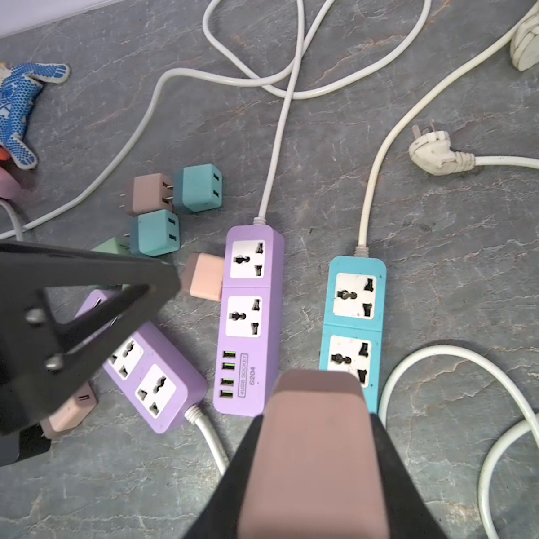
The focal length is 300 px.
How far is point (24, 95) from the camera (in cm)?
44.0
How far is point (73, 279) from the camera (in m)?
0.14
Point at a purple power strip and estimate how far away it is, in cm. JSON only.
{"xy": [250, 322], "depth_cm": 27.1}
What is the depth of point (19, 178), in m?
0.44
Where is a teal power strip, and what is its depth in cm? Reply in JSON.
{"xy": [355, 326], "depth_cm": 24.8}
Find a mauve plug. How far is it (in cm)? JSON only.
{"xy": [315, 466], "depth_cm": 6.2}
